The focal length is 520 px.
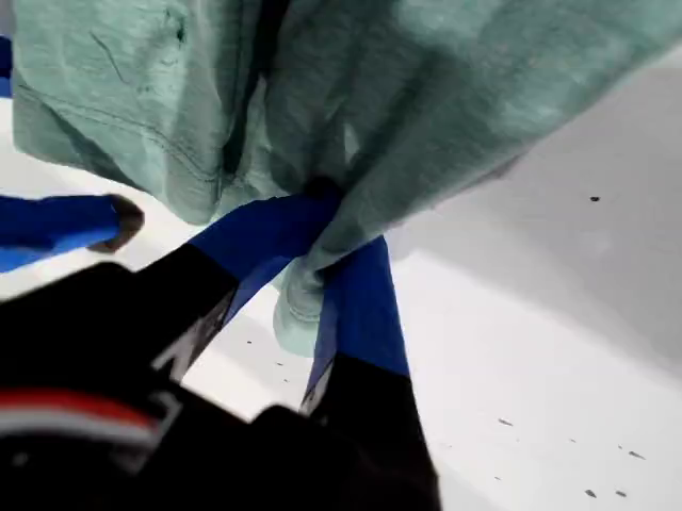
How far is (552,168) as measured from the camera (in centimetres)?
12.6

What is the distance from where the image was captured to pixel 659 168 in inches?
4.55

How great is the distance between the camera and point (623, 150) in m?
0.12

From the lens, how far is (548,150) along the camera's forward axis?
123mm

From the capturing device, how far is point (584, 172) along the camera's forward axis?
4.86 inches

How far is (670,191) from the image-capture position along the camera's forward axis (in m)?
0.12

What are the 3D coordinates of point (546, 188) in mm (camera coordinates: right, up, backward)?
(52, 17, -130)

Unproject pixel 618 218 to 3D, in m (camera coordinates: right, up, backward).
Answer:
(0.068, 0.009, -0.127)

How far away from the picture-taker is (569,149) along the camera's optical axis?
0.398ft

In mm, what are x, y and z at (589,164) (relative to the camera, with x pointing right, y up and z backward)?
(58, 21, -122)

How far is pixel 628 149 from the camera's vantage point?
116 millimetres

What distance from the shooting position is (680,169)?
0.11m
